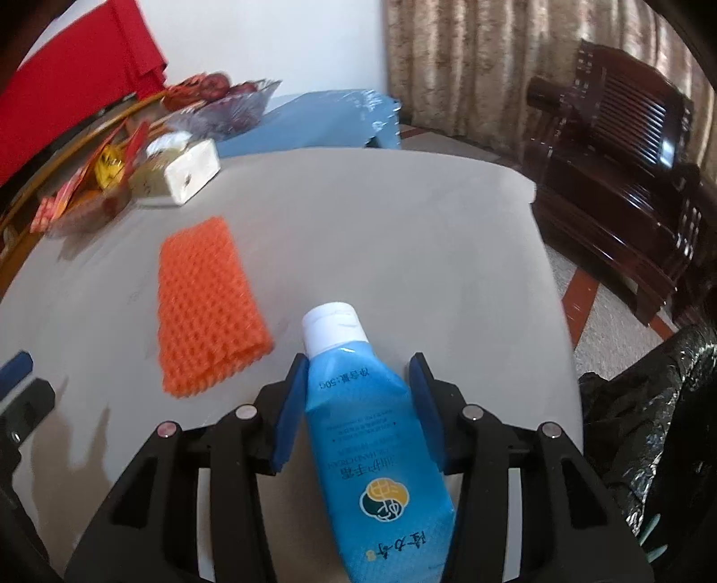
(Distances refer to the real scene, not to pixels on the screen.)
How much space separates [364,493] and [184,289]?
0.154 meters

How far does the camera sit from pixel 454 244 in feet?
0.600

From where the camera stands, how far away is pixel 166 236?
22.9cm

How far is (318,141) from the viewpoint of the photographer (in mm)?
401

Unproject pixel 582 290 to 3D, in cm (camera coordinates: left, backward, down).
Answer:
(-79.3, -74.1, -1.3)

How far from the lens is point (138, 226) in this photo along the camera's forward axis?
0.257 m

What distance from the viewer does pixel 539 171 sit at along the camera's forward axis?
0.765 metres

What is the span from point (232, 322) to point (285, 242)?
8.3 cm

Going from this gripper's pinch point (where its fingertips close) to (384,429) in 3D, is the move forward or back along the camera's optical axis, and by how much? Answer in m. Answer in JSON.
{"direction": "back", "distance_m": 0.040}

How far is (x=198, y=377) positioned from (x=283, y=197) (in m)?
0.182

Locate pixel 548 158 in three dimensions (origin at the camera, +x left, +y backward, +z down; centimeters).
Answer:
(-66.2, -70.9, -47.7)

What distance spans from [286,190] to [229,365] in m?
0.185

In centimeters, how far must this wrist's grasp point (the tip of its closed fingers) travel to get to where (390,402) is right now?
3.4

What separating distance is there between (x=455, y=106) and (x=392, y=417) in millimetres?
2072

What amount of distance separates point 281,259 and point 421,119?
7.020 feet

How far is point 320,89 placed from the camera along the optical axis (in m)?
1.570

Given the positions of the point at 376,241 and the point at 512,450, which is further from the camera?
the point at 376,241

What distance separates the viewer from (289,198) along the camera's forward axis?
0.787 ft

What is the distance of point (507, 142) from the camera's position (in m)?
1.402

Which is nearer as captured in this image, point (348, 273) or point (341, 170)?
point (348, 273)

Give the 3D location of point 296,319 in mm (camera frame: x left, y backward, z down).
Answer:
(36, -153, 14)

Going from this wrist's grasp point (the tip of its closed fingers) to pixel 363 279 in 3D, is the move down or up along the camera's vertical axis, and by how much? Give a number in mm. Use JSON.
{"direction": "up", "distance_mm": 46}

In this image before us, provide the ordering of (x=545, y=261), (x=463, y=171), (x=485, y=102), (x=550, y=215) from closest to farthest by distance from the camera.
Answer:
(x=545, y=261) → (x=463, y=171) → (x=550, y=215) → (x=485, y=102)

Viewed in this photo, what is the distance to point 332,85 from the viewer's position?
161.0cm

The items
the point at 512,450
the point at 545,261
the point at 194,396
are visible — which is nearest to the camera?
the point at 512,450

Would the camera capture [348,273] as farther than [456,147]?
No

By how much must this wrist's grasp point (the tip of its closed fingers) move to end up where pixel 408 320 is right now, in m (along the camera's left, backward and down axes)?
(-0.025, -0.018, -0.022)
